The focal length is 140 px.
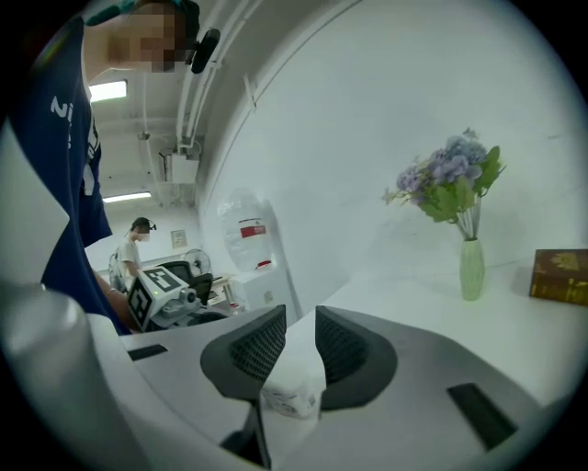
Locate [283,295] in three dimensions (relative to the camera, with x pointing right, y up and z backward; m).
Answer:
(-0.083, -0.370, -0.819)

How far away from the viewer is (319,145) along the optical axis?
56.7 cm

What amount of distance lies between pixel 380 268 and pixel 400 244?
0.372 ft

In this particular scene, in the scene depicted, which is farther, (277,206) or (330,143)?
(277,206)

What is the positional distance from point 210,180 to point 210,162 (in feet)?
1.130

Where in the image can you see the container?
(292,397)

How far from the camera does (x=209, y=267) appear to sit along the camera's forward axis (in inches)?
152.93

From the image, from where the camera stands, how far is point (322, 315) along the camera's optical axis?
0.308 ft

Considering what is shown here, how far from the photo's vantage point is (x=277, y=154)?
78.7 centimetres

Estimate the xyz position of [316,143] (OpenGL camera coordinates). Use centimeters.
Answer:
(9.2, 43.2, -57.6)

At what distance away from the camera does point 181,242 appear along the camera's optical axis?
12.280 ft

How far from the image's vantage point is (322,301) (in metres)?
0.691

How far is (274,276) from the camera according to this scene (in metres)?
0.807

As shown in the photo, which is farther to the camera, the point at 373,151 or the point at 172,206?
the point at 172,206

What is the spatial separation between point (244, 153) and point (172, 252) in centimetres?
439.6

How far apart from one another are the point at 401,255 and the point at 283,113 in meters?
0.974

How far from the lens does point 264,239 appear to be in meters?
0.855
